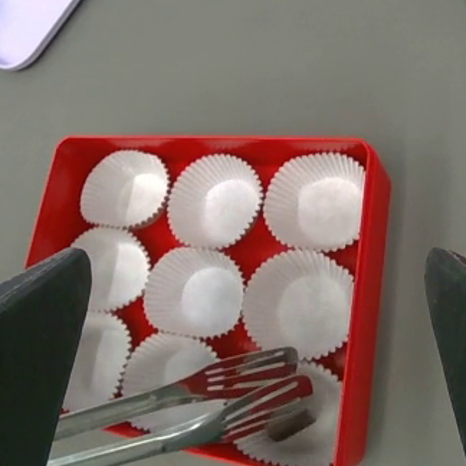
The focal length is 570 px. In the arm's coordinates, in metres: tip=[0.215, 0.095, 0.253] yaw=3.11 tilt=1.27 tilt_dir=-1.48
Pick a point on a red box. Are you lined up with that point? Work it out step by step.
Red box: at (376, 265)
Spot straight below the gripper: (395, 343)
Error right in the image ≈ -0.005 m
Error up in the image ≈ 0.047 m
Image right, in the arm's axes = (cos(yaw), sin(yaw)) = (cos(3.11), sin(3.11)) = (-1.000, 0.032)
Image up, in the arm's axes = (-sin(yaw), cos(yaw)) = (-0.032, -1.000)
Move = error right * image right + error up * image up = -0.005 * (-1.000, 0.032) + 0.047 * (-0.032, -1.000) = (0.003, -0.047) m
Target = tip + move = (0.215, 0.095) + (0.003, -0.047) = (0.218, 0.048) m
Distance to move = sqrt(0.003^2 + (-0.047)^2) = 0.047 m
Lined up (within 0.02 m)? 0.047 >= 0.02, so no
